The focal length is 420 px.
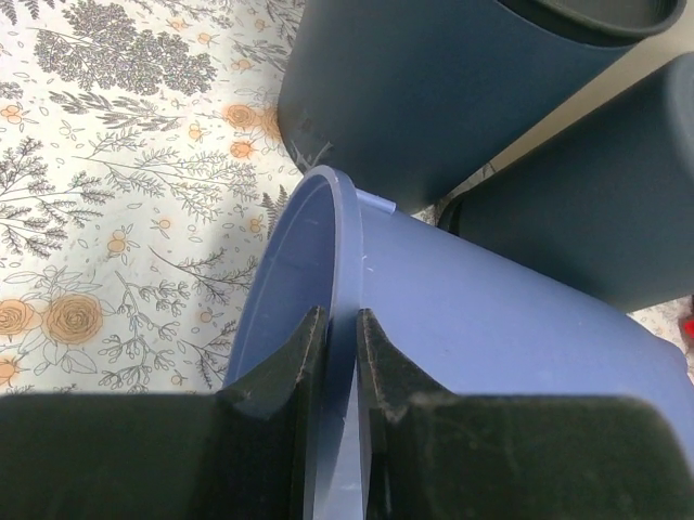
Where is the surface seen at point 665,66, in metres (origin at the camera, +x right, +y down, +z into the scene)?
(0.215, -0.136, 0.284)

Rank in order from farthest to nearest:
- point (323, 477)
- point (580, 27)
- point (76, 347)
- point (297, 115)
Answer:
point (297, 115) > point (76, 347) > point (580, 27) > point (323, 477)

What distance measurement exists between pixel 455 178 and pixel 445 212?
0.08 m

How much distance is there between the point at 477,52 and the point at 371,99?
0.09m

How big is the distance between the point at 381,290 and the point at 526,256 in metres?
0.24

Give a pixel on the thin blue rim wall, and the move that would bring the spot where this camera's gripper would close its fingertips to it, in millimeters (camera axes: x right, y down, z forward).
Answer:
(345, 249), offset (2, -25, 8)

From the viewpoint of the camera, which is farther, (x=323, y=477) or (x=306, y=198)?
(x=306, y=198)

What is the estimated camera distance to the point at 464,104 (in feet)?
0.92

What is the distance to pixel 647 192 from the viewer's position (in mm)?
263

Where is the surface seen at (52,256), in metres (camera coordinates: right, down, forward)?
(-0.232, -0.008, 0.326)

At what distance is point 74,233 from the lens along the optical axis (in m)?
0.34

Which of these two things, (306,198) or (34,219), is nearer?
(306,198)

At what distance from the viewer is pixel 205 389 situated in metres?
0.34

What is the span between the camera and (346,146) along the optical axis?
0.36 m

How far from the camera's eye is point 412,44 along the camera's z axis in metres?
0.26

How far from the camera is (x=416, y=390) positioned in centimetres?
7.9

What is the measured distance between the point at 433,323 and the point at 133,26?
0.44 meters

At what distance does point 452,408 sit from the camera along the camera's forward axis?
33 millimetres
